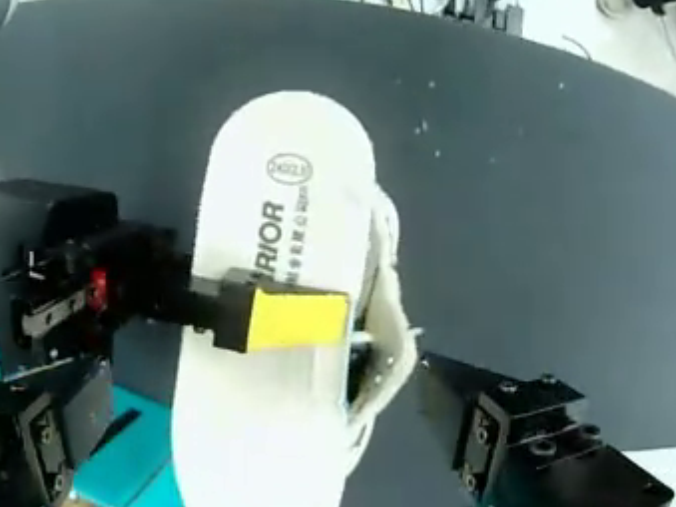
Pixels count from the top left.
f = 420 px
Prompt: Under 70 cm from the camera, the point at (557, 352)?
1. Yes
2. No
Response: 1. Yes

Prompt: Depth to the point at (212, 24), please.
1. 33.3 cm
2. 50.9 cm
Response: 1. 33.3 cm

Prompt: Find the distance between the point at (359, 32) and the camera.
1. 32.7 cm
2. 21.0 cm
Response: 1. 32.7 cm

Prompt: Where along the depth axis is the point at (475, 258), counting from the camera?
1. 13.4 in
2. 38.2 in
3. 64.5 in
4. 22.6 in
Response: 1. 13.4 in

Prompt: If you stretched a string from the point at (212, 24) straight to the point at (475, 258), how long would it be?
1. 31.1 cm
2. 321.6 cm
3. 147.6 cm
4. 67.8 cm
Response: 1. 31.1 cm

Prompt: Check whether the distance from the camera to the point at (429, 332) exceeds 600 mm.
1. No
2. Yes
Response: 1. No

